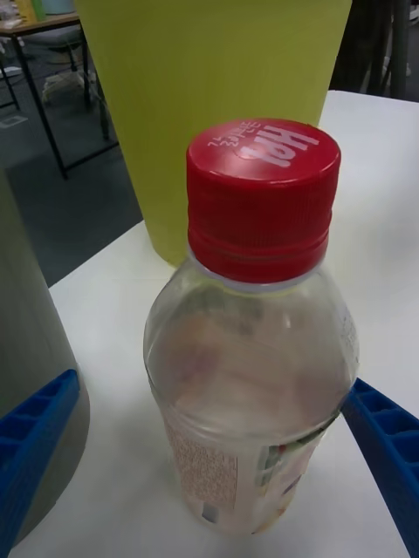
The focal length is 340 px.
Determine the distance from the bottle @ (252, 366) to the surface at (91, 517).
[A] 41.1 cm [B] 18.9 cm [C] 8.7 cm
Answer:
B
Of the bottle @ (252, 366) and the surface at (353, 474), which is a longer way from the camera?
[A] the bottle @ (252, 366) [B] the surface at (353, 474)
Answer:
B
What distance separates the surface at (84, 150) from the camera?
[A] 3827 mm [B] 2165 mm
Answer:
B
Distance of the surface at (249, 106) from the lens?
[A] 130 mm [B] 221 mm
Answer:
B
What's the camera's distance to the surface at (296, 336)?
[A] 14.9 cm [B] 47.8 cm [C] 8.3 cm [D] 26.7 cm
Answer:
C
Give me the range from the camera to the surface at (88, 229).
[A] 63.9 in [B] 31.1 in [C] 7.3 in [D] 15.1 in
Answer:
A
